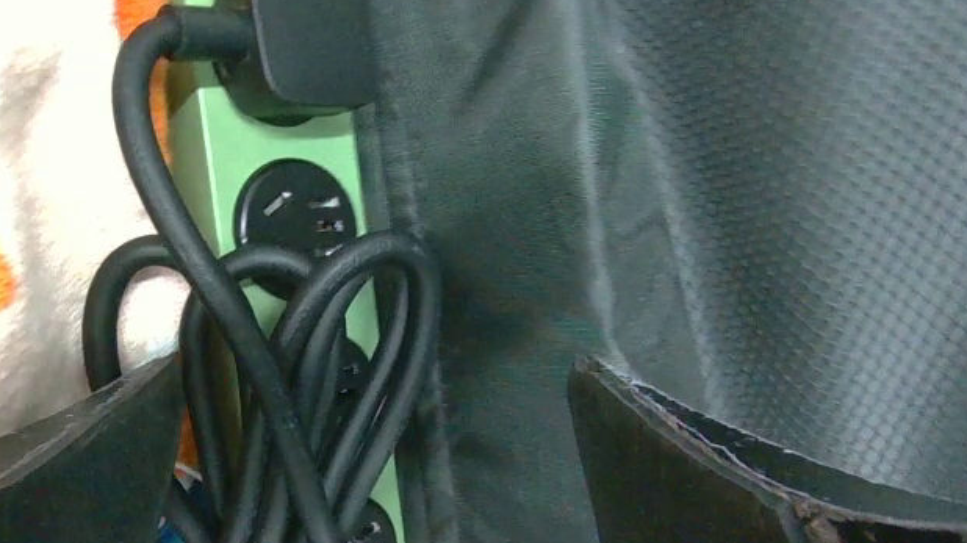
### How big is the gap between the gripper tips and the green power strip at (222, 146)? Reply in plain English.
Close to 63mm.

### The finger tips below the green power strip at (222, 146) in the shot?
Yes.

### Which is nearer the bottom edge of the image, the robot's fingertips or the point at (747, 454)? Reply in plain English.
The point at (747, 454) is nearer the bottom of the image than the robot's fingertips.

